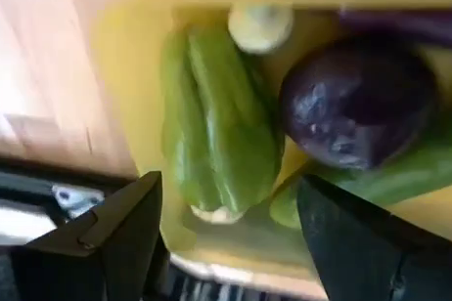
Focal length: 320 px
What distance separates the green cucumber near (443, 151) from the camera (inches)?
Roughly 5.8 in.
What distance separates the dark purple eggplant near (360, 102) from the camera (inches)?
Roughly 5.0 in.
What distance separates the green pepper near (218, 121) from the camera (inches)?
Roughly 5.9 in.
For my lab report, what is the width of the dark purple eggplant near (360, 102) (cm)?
Roughly 5.8 cm.
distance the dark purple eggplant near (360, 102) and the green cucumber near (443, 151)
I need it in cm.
Roughly 5.6 cm.
